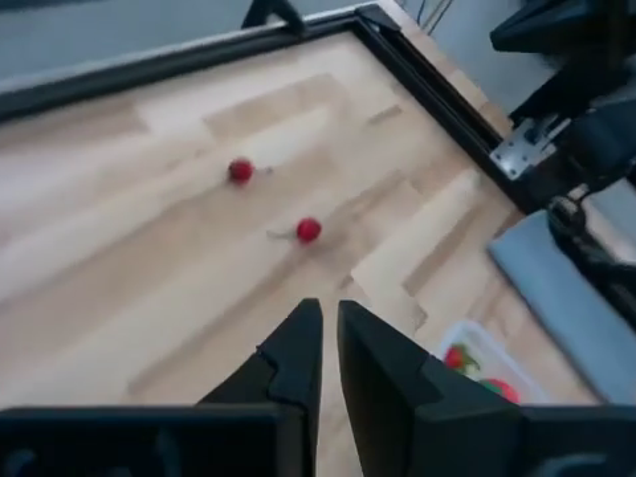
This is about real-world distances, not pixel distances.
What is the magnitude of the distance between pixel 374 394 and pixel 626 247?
793mm

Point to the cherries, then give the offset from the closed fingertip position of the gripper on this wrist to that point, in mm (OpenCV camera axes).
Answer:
(308, 228), offset (-13, -30, 303)

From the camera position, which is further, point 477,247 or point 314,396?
point 477,247

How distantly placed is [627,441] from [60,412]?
0.152ft

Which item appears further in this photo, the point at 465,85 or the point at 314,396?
the point at 465,85

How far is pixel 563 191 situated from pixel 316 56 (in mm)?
381

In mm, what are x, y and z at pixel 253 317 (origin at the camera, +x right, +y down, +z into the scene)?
(-54, 66, 356)

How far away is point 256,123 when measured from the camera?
1.537 ft

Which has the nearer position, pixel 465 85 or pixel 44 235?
pixel 44 235

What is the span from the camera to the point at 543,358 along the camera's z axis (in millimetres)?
502

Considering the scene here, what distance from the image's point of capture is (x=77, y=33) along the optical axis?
1493mm

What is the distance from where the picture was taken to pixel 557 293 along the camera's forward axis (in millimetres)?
559

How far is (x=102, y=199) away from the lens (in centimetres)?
34.3

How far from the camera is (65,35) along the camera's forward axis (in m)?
1.467

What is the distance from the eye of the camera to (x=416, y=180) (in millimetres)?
553

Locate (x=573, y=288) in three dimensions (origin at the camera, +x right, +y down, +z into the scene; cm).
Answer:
(33.3, 6.5, 57.9)

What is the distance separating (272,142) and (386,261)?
6.99 inches

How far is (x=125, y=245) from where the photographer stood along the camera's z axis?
0.333 metres
